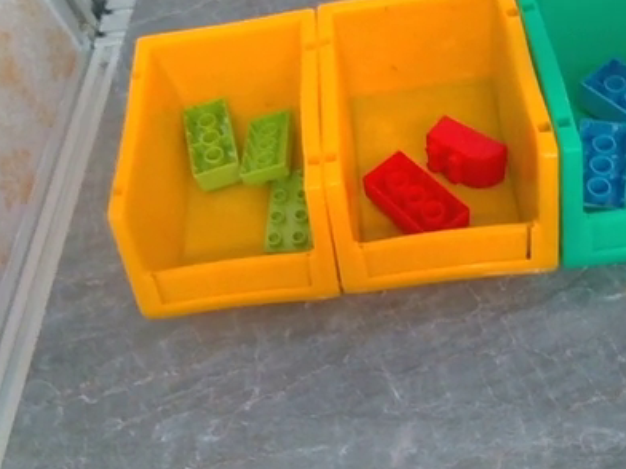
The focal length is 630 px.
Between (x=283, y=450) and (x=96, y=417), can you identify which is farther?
(x=96, y=417)

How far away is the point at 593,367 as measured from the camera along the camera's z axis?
33.3 cm

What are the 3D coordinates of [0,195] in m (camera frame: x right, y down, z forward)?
(-0.251, -0.031, 0.516)

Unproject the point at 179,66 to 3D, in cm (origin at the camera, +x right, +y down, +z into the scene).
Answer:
(-8.9, -11.2, 43.4)

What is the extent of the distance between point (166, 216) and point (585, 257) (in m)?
0.252

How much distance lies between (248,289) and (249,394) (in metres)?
0.063

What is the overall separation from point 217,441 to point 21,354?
0.157 m

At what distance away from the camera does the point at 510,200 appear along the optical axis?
392mm

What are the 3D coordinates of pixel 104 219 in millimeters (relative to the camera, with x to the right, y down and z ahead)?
(-149, -10, 458)

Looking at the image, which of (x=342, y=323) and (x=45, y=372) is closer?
(x=342, y=323)

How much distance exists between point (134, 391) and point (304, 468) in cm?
11.8

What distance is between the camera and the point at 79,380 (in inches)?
15.52

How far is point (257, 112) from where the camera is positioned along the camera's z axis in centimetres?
45.6

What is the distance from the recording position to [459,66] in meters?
0.435

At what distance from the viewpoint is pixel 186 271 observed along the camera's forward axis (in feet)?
1.197

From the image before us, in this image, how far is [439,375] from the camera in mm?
348

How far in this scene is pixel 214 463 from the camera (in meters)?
0.348

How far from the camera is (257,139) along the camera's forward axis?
1.432 feet

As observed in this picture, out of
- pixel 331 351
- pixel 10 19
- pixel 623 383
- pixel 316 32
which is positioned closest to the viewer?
pixel 623 383

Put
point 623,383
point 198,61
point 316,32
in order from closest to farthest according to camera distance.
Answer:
point 623,383 < point 316,32 < point 198,61

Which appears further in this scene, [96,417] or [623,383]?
[96,417]

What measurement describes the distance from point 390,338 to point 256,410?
89 millimetres

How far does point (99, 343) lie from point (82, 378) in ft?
0.080
